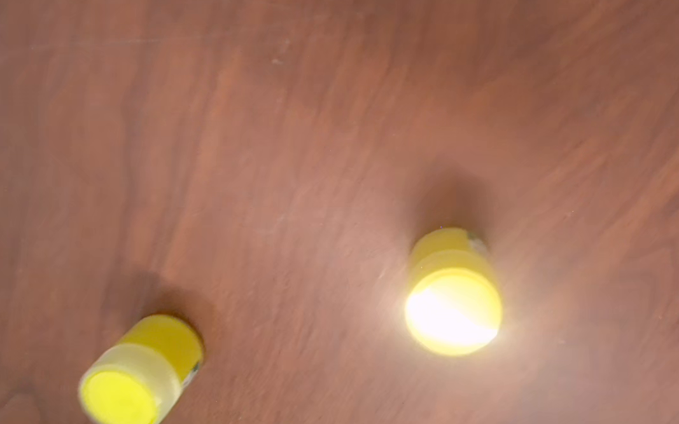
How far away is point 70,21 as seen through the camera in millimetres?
169

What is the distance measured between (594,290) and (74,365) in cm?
24.4

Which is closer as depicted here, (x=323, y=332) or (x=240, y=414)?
(x=323, y=332)

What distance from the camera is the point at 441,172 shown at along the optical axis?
0.158 meters

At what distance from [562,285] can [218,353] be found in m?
0.157

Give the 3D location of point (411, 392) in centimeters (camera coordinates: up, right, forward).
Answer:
(-7.9, 3.5, 19.8)

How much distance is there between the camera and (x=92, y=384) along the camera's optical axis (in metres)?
0.186

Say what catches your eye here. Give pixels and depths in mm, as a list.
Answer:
- yellow can (452, 295): 135 mm

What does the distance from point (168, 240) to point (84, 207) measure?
0.036 meters

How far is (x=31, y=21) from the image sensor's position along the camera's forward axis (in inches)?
6.79

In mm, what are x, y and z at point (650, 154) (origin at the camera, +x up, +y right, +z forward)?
(20, 112, 138)

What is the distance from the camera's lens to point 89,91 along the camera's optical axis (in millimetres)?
178

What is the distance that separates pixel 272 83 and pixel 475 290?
99 millimetres

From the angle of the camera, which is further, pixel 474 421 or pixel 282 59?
pixel 474 421

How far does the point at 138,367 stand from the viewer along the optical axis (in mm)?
184

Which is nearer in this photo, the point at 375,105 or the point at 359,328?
the point at 375,105

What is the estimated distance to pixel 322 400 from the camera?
210 mm

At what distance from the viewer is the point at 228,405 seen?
8.77 inches
